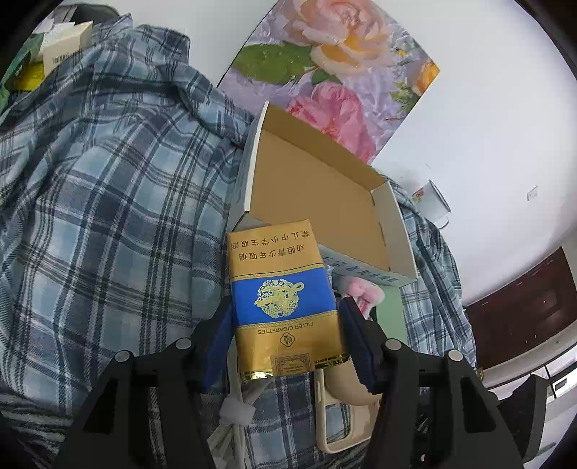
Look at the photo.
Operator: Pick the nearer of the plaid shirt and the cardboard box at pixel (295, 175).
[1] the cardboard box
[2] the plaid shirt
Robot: 2
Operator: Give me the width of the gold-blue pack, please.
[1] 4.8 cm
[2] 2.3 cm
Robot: 1
